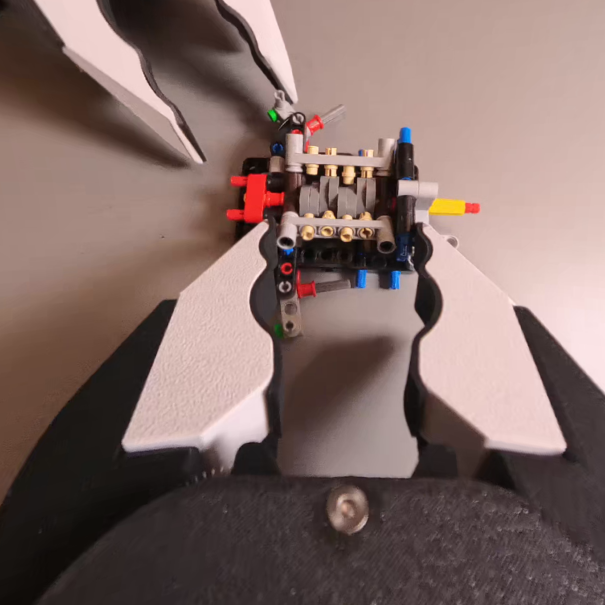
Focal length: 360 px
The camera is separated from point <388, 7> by 7.4 inches.
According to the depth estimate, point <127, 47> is 5.7 inches from the camera.
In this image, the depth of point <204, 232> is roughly 7.4 inches.
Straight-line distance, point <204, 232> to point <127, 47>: 3.3 inches.
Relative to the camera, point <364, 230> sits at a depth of 5.7 inches.
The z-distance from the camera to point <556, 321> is 6.2 inches.
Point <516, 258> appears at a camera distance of 6.4 inches.
